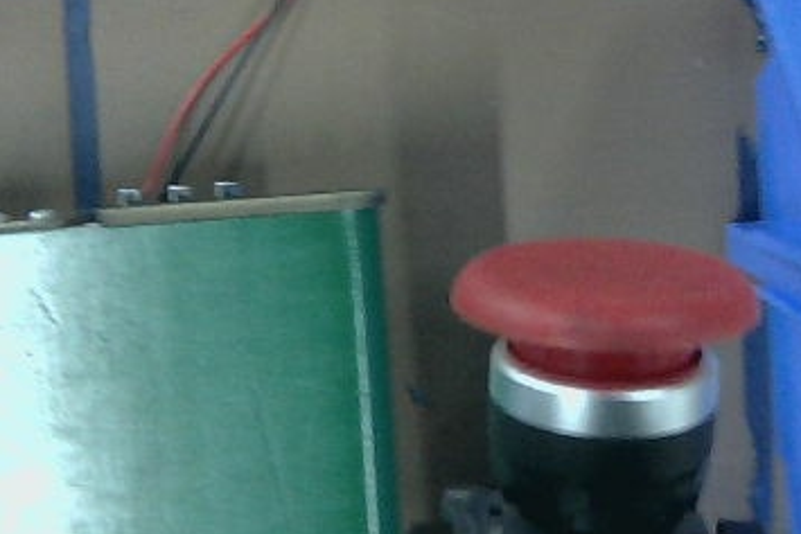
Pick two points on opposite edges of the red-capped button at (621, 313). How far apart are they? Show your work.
Real span ~ 4.1 cm
Opposite edges: (459, 313), (757, 313)
Span in the image = 757 - 459 = 298 px
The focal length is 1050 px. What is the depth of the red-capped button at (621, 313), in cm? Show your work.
Depth = focal length * real span / span in the image = 1050 * 4.1 / 298 = 14.4 cm
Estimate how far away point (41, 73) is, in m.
0.376
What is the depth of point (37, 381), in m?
0.312
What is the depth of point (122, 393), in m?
0.312
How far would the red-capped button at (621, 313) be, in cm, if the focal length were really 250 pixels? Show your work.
Depth = focal length * real span / span in the image = 250 * 4.1 / 298 = 3.4 cm
